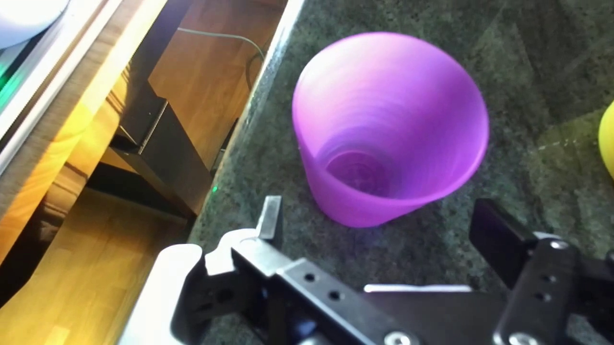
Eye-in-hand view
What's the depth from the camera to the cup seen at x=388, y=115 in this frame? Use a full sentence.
The depth at the cup seen at x=388, y=115 is 7.4 inches.
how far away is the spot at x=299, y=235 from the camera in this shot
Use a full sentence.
The image puts the spot at x=299, y=235 at a depth of 8.0 inches.
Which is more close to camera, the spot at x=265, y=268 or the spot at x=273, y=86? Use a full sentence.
Depth-wise, of the spot at x=265, y=268 and the spot at x=273, y=86, the nearer is the spot at x=265, y=268.
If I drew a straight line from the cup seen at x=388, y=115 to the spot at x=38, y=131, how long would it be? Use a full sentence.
The distance separating the cup seen at x=388, y=115 and the spot at x=38, y=131 is roughly 13.3 inches.
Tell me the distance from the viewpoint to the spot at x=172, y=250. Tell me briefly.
The spot at x=172, y=250 is at a depth of 4.4 inches.
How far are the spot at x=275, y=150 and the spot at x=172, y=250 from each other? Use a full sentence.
The segment joining the spot at x=275, y=150 and the spot at x=172, y=250 has a length of 4.7 inches.
